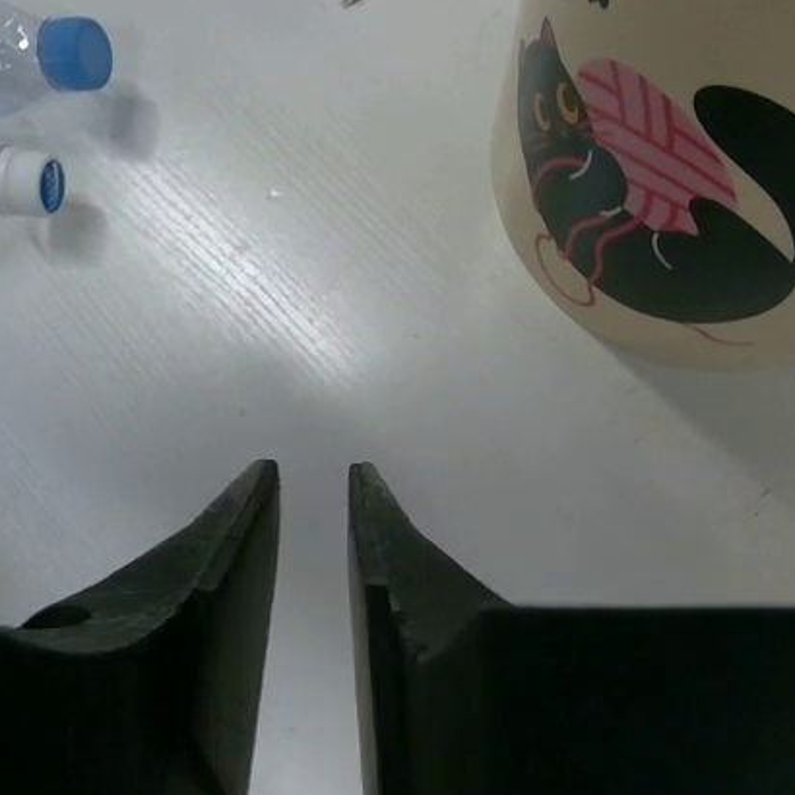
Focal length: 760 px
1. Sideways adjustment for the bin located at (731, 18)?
0.088 m to the right
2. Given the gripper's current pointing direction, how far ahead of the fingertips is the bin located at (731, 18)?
~0.081 m
